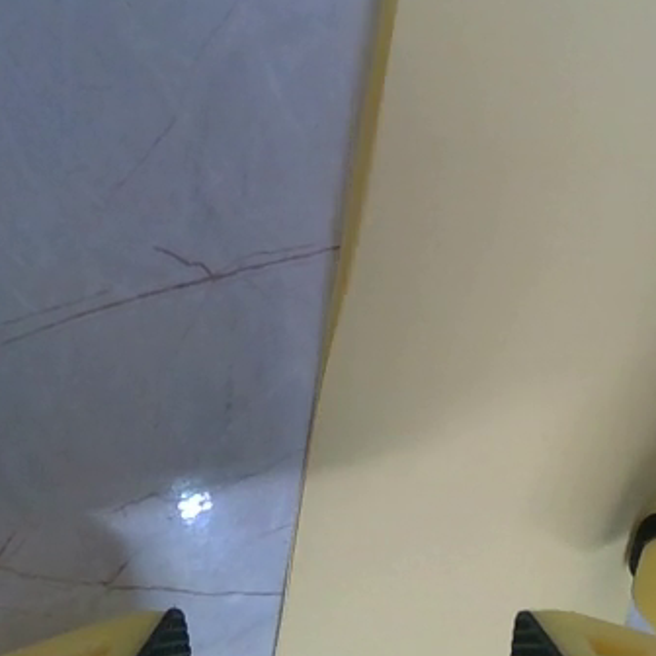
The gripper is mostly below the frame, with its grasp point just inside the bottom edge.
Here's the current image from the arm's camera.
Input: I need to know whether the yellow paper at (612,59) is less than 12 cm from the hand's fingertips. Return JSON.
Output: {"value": true}
